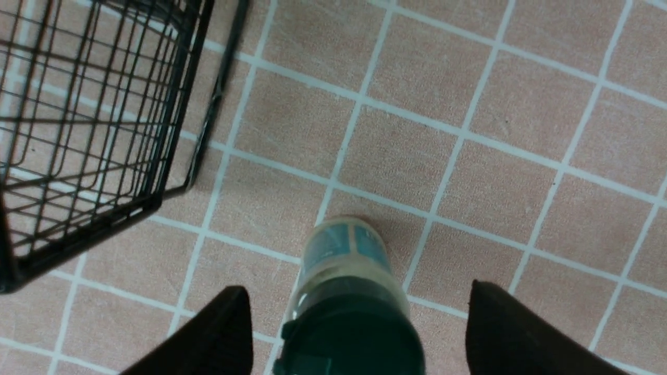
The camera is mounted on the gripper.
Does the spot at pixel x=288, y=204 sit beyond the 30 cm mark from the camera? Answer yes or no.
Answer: No.
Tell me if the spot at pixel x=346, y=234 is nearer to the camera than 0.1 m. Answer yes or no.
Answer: No.
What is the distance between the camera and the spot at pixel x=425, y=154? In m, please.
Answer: Roughly 0.22 m.
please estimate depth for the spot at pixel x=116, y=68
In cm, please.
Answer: Roughly 21 cm.
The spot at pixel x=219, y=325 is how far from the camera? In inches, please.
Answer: Roughly 4 in.
